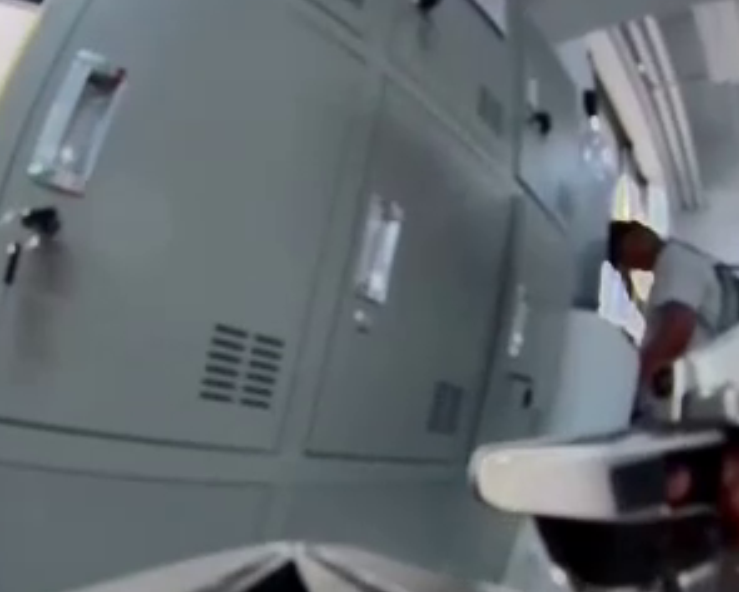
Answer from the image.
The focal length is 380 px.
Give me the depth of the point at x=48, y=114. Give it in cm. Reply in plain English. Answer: The distance from the camera to the point at x=48, y=114 is 19.7 cm.
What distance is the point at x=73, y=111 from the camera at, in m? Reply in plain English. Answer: Relative to the camera, the point at x=73, y=111 sits at a depth of 0.209 m.
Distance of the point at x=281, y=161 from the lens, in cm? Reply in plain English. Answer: The camera is separated from the point at x=281, y=161 by 32.7 cm.
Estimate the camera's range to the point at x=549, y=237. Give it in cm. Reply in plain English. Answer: Relative to the camera, the point at x=549, y=237 sits at a depth of 70.4 cm.
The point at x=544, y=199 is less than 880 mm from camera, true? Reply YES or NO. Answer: YES
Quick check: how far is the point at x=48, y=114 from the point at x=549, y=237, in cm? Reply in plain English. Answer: Between the point at x=48, y=114 and the point at x=549, y=237, the distance is 74.6 cm.
